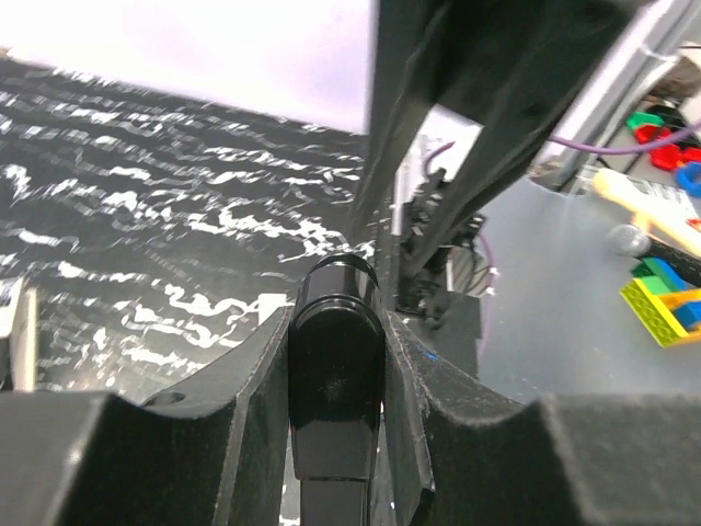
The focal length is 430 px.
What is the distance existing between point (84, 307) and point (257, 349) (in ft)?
1.508

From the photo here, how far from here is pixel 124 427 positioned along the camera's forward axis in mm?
39

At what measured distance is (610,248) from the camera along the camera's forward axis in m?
0.699

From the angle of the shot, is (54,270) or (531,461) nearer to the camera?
(531,461)

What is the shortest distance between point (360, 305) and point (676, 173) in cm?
284.2

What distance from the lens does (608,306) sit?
0.621 metres

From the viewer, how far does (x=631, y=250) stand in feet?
2.165

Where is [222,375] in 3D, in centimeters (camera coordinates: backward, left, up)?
(-8.6, 2.4, -2.2)

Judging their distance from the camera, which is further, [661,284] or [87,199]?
[661,284]

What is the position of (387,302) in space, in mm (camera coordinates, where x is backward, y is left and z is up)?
(-551, -57, -47)

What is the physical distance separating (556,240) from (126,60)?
2.590 feet

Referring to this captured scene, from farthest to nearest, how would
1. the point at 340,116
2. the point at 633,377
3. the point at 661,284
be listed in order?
the point at 340,116 > the point at 661,284 > the point at 633,377

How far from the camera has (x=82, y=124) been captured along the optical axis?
0.651 metres

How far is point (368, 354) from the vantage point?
120mm

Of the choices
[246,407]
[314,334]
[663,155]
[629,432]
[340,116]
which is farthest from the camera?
[663,155]

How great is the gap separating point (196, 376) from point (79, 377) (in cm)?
42.7

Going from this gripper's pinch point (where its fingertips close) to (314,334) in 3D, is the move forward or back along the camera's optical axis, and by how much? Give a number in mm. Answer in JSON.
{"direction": "back", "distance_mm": 31}

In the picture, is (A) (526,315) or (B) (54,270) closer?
(B) (54,270)

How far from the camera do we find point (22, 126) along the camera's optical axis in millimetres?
626

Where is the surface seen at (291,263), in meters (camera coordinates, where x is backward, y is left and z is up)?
(-0.564, 0.066, 0.004)

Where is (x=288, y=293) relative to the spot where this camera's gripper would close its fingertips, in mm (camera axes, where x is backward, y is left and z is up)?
(-385, 65, -15)

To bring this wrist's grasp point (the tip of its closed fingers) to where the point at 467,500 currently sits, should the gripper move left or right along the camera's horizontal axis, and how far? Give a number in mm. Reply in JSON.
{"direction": "right", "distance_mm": 19}

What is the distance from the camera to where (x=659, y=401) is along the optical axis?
0.034 m

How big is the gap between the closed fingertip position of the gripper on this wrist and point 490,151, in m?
0.081

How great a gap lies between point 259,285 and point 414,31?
42.4cm

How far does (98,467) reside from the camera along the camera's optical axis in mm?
36

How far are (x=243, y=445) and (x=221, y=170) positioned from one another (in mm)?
621
